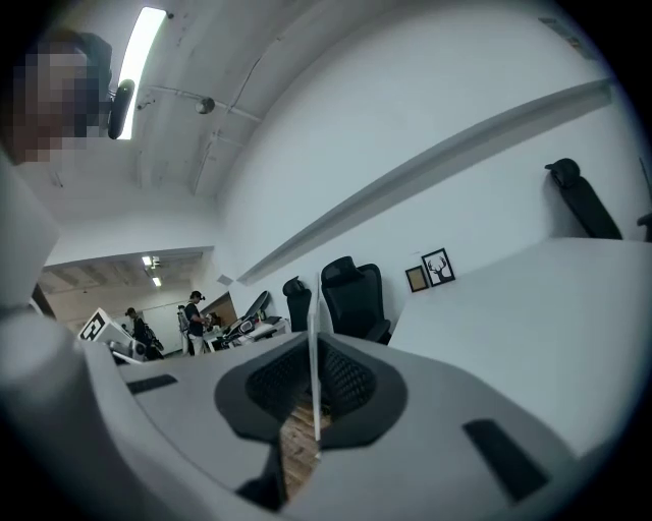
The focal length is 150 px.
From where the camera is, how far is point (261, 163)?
150.5 cm

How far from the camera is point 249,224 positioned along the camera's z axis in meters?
1.75

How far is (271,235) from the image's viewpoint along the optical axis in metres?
1.50

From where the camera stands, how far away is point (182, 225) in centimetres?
185.8

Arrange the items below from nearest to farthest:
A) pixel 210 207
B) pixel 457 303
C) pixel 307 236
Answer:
pixel 457 303, pixel 307 236, pixel 210 207

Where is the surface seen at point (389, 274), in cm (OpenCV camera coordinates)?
(46.7, 9.5, 99.8)

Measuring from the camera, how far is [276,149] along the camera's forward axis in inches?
52.41

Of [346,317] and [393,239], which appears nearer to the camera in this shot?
[393,239]

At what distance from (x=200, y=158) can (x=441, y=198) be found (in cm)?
285.5

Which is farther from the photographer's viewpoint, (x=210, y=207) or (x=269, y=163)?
(x=210, y=207)

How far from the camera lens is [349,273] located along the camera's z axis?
996 millimetres

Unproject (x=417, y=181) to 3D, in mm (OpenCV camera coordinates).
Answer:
(600, -493, 812)

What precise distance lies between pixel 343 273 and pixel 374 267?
0.684 ft

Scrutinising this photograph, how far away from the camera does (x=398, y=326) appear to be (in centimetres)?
57.1

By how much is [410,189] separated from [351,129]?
576 mm

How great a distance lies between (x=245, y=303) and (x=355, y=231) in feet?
6.82

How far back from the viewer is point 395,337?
49.8 centimetres

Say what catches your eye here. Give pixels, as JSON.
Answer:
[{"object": "card", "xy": [314, 377]}]
